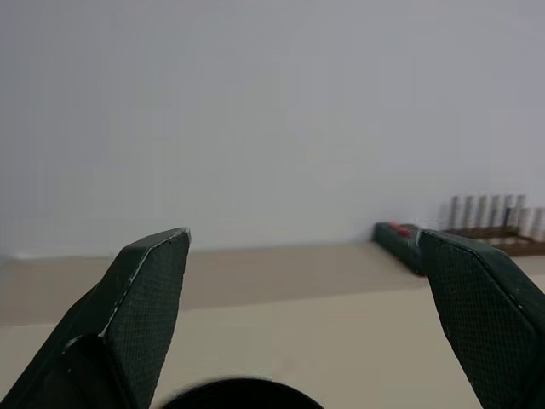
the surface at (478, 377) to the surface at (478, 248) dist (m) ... 0.029
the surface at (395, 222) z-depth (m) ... 0.723
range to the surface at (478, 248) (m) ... 0.077
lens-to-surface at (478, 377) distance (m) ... 0.073
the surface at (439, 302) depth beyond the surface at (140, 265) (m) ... 0.020
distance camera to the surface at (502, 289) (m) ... 0.066
